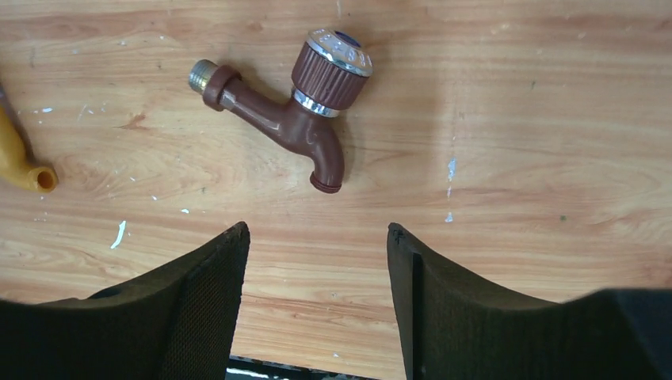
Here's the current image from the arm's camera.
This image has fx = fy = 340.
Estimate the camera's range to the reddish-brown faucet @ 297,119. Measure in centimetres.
About 19 cm.

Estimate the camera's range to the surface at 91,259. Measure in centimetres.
About 29 cm.

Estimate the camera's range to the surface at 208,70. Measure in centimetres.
About 20 cm.

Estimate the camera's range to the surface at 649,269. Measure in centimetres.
About 20 cm.

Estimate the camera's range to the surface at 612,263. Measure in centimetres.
About 20 cm.

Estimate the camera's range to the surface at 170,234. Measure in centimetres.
About 27 cm.

